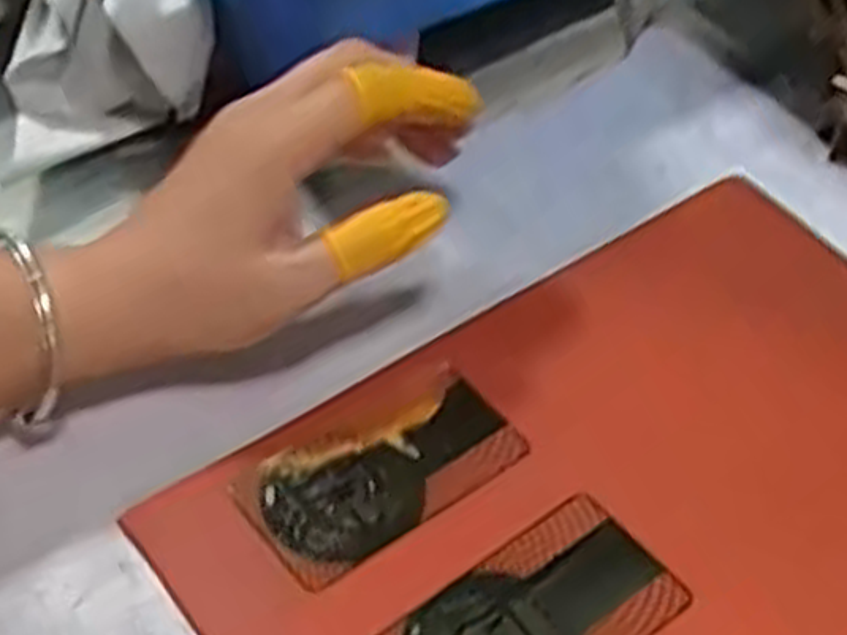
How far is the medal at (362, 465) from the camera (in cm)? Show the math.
Edges: (264, 542), (485, 397)
Real span ≈ 8.3 cm
Span in the image = √((485 − 264)² + (542 − 397)²) = 264 px
Focal length ≈ 1200 px
Distance from the camera = focal length × real span / span in the image = 1200 × 8.3 / 264 = 37.7 cm
